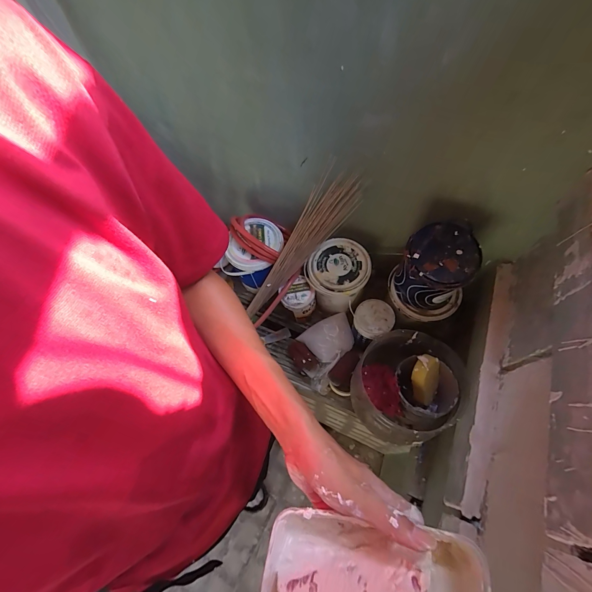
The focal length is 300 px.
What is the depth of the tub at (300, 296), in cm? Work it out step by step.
Edge pixels: (289, 287), (313, 311)
Physical size ≈ 10.3 cm
Size in pixels = √((313 - 289)² + (311 - 287)²) = 34 px
Distance = focal length × physical size / size in pixels = 300 × 10.3 / 34 = 90.9 cm
